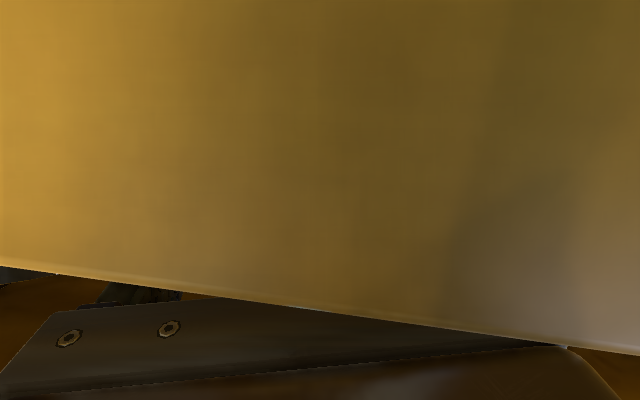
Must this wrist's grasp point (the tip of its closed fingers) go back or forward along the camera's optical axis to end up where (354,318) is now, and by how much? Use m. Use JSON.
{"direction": "back", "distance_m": 0.096}

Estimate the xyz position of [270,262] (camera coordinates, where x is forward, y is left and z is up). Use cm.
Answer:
(2.8, 0.4, -0.5)

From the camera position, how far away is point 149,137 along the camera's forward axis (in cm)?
2.5

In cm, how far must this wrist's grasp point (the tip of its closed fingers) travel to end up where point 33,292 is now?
16.9

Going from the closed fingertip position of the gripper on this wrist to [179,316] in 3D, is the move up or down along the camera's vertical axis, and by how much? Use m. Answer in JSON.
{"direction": "down", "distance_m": 0.023}

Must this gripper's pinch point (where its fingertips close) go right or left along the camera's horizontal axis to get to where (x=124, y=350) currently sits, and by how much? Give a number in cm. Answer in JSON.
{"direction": "left", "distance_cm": 2.7}

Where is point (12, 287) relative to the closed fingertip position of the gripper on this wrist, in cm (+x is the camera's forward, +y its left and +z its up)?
(2.8, 17.2, -4.9)

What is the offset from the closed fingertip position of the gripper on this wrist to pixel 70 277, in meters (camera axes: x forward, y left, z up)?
(0.047, 0.152, -0.048)

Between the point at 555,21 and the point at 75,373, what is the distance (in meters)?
0.086

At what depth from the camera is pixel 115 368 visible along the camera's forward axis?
6.1 cm

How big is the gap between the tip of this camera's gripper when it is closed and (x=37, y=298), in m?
0.163

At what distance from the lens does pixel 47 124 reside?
0.99 inches

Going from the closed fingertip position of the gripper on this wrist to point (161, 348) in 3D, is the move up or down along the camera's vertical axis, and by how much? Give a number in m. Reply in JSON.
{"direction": "down", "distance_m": 0.027}

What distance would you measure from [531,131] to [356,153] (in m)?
0.014

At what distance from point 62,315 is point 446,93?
9.1 cm

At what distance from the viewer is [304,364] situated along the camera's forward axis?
6.0 cm

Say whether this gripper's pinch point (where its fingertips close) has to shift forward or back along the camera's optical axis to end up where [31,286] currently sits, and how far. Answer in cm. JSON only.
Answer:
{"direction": "forward", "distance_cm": 3.2}

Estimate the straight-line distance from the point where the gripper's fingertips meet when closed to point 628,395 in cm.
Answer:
22.1

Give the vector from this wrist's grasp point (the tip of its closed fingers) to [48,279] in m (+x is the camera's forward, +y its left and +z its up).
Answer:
(0.041, 0.162, -0.048)

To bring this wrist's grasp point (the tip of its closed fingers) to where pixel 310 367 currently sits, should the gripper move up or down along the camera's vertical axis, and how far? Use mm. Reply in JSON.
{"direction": "down", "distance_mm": 29}
